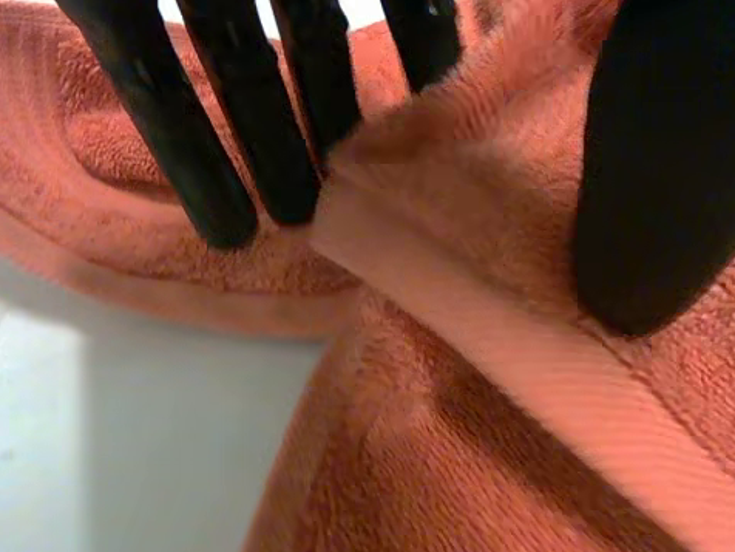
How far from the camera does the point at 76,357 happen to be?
6.00 inches

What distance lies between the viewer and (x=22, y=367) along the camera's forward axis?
5.93 inches

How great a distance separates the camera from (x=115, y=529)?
12.2 centimetres

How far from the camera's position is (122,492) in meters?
0.127

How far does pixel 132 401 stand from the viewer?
0.142 metres

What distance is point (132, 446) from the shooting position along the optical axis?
13.4cm

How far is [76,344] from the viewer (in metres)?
0.156

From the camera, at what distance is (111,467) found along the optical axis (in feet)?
0.429
